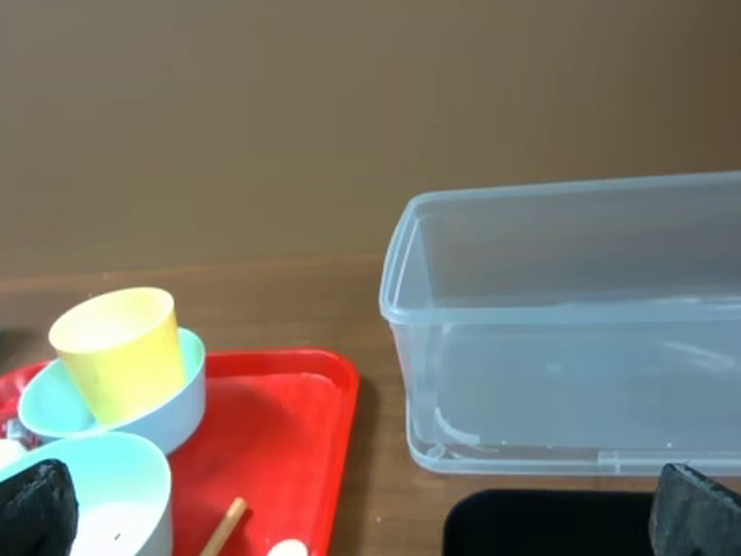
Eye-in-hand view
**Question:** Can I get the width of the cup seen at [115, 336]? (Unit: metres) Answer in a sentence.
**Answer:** It measures about 0.066 m.

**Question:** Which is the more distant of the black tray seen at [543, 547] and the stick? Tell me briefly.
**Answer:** The stick, I'd say.

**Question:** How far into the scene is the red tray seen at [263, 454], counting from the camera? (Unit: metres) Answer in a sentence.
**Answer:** It's roughly 0.373 m from the lens.

